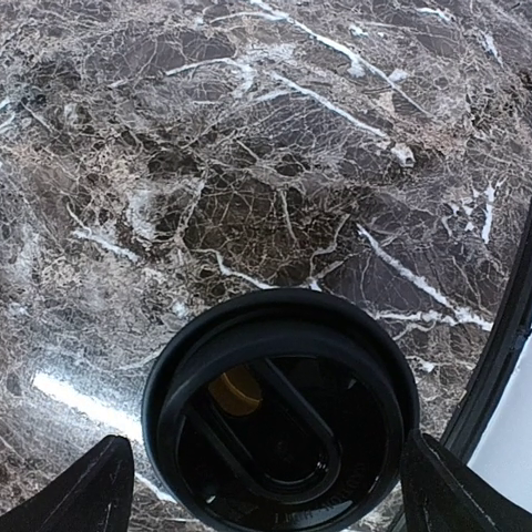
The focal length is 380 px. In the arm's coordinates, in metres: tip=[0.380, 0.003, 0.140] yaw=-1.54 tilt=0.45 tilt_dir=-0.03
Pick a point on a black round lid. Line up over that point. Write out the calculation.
Black round lid: at (282, 401)
Going straight down, the gripper lands at: (266, 448)
Offset right in the image: about 0.004 m
Offset up in the image: about 0.016 m
Image right, in the arm's axes = (cos(yaw), sin(yaw)) = (cos(-1.54), sin(-1.54)) = (0.031, -1.000)
Image up, in the arm's axes = (-sin(yaw), cos(yaw)) = (1.000, 0.031)
Move = offset right * image right + offset up * image up = 0.004 * (0.031, -1.000) + 0.016 * (1.000, 0.031) = (0.016, -0.004) m
New position = tip + move = (0.380, 0.003) + (0.016, -0.004) = (0.396, -0.001) m
Length of the move = sqrt(0.016^2 + (-0.004)^2) = 0.016 m
Lined up to begin with (within 0.02 m)? 0.016 < 0.02, so yes
